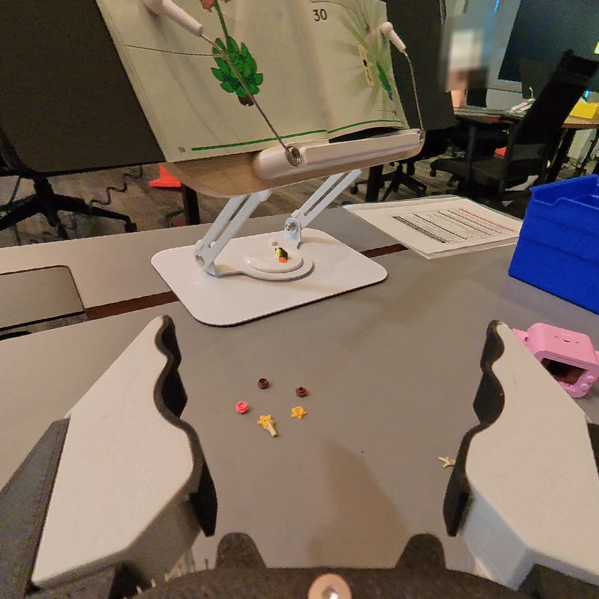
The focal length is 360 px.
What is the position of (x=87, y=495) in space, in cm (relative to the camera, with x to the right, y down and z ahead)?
(-3.9, 3.7, 6.7)

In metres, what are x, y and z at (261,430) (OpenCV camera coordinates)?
(-0.023, 0.086, 0.227)

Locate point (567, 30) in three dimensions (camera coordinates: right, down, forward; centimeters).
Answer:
(353.1, -342.9, 493.7)

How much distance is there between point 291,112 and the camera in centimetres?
25.7

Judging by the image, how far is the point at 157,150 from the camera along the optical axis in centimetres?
19.4

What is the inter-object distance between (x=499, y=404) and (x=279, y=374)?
7.88 inches

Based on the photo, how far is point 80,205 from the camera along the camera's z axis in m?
2.060

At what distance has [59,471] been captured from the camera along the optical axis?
0.073 m

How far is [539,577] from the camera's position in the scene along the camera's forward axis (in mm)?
48

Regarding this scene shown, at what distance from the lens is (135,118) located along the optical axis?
18.8 cm

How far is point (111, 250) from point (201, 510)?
42.1cm

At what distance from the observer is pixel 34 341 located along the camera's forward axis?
295mm

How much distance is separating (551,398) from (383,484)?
14.0cm

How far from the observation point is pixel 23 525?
0.063m

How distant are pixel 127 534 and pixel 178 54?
0.714 feet

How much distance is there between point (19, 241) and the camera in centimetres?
197.6

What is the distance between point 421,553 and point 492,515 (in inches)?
0.61
